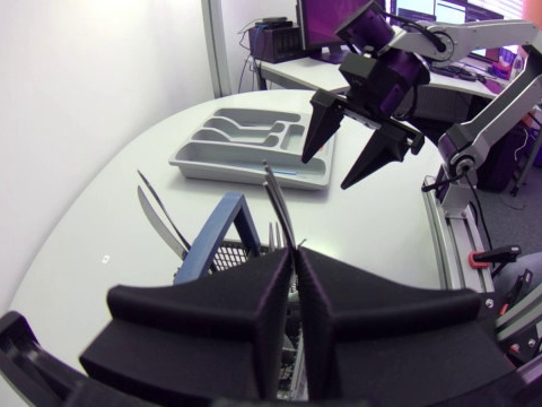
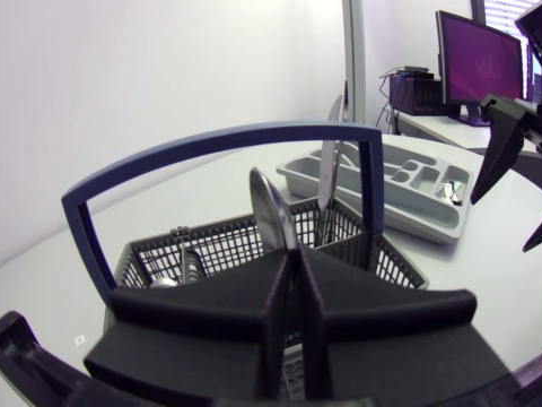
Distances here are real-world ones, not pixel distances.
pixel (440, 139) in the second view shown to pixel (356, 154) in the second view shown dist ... 53.1 centimetres.
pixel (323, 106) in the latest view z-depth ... 110.3 centimetres.
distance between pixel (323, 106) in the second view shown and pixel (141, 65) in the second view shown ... 82.2 centimetres.
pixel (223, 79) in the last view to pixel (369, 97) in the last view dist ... 104.0 centimetres.
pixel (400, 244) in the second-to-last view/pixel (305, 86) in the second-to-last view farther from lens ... Pixel (305, 86) in the second-to-last view.
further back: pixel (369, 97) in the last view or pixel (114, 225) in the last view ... Pixel (369, 97) in the last view.
